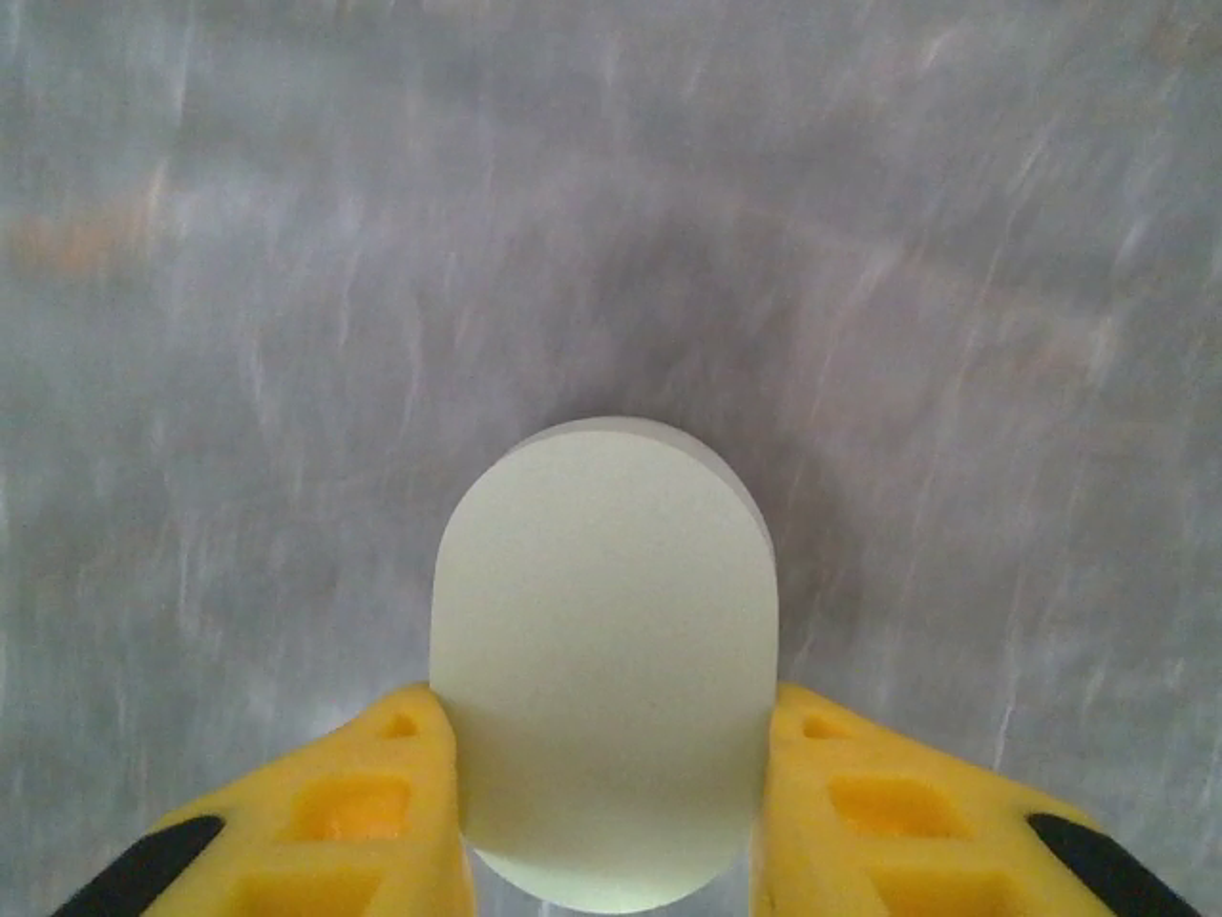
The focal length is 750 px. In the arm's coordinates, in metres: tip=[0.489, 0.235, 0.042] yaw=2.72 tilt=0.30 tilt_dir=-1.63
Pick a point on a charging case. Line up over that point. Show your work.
Charging case: at (602, 612)
Where the gripper would land: (621, 733)
Error right in the picture ≈ -0.001 m
Error up in the picture ≈ 0.019 m
Picture right, in the arm's axes = (cos(yaw), sin(yaw)) = (cos(2.72), sin(2.72)) = (-0.912, 0.409)
Picture up, in the arm's axes = (-sin(yaw), cos(yaw)) = (-0.409, -0.912)
Move = error right * picture right + error up * picture up = -0.001 * (-0.912, 0.409) + 0.019 * (-0.409, -0.912) = (-0.007, -0.018) m
New position = tip + move = (0.489, 0.235) + (-0.007, -0.018) = (0.482, 0.217) m
Distance to move = sqrt((-0.007)^2 + (-0.018)^2) = 0.019 m
Lined up to begin with (within 0.02 m)? 0.019 < 0.02, so yes
